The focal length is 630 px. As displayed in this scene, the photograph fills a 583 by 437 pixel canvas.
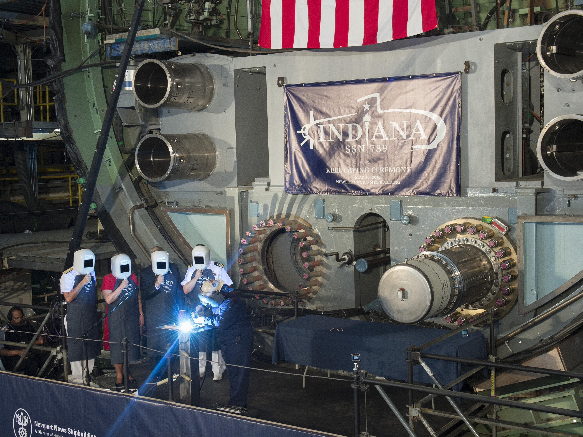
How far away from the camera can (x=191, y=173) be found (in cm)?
949

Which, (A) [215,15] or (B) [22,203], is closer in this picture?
(A) [215,15]

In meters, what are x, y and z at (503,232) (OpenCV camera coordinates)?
(2.49, 0.16, 7.42)

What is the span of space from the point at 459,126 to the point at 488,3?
6.96 ft

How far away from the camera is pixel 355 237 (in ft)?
28.8

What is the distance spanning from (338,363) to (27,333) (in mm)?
3796

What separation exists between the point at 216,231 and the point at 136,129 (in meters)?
2.30

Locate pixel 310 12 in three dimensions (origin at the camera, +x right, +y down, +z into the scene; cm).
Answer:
(24, -266, 811)

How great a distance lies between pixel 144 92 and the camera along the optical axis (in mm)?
9510

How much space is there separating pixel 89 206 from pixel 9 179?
28.5ft

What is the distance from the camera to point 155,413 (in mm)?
6038

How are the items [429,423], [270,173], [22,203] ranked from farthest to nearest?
[22,203]
[270,173]
[429,423]

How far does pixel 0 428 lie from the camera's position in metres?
7.12

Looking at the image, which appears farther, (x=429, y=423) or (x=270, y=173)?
(x=270, y=173)

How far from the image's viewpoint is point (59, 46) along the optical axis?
9.89 m

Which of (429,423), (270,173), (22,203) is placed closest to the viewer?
(429,423)

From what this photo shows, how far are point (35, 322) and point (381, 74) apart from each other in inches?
263

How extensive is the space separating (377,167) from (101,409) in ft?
14.7

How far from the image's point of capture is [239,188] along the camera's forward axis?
31.3ft

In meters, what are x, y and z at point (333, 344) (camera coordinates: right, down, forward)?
(0.46, 1.38, 6.85)

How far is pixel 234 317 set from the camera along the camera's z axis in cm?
682

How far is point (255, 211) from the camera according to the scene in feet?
31.2

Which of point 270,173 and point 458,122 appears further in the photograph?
point 270,173
